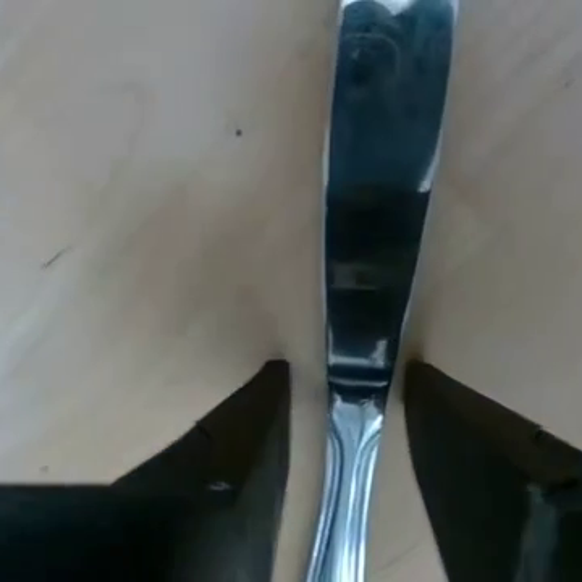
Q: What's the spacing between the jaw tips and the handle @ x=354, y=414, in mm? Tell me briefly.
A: approx 14 millimeters
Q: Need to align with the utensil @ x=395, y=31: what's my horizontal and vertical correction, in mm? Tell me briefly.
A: The offset is 6 millimeters to the right and 65 millimeters up.
